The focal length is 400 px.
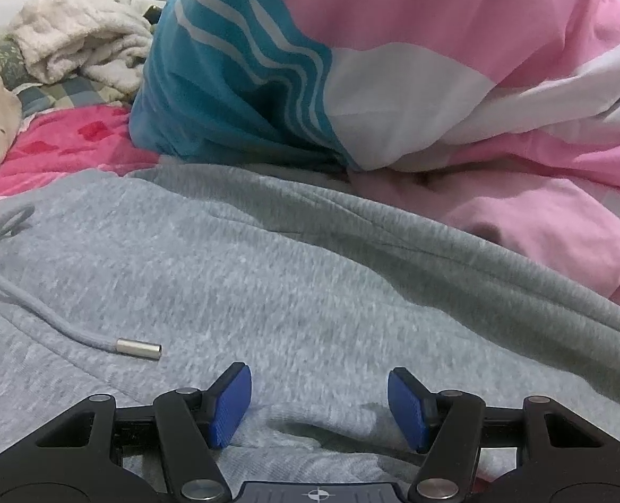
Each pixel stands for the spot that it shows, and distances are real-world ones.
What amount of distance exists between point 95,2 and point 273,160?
0.451 meters

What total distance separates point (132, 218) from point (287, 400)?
149 millimetres

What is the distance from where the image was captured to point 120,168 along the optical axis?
0.355 meters

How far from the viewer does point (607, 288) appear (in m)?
0.233

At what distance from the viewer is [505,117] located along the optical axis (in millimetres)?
255

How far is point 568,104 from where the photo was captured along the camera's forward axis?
0.235 metres

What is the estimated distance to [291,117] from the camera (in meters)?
0.354

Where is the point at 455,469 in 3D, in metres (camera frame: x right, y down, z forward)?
(0.028, 0.042, 0.065)

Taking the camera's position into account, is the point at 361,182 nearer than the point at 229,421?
No

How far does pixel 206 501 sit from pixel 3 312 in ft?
0.493

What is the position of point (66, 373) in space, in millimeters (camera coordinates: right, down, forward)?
(-97, 46, 130)

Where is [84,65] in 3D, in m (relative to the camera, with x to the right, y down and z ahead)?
(-0.371, -0.313, 0.527)

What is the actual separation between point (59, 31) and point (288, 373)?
60.8 centimetres

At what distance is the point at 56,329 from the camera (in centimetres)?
14.7

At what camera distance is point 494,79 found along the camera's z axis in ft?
0.782

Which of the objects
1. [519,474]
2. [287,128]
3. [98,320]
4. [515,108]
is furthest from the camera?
[287,128]

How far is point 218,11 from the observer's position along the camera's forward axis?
0.803ft

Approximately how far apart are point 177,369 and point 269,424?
43 millimetres

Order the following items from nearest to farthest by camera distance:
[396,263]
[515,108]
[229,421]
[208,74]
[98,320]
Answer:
[229,421] → [98,320] → [396,263] → [515,108] → [208,74]

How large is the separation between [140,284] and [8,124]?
0.375 metres

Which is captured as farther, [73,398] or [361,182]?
[361,182]

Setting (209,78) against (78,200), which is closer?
(78,200)

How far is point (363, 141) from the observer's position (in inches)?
12.41
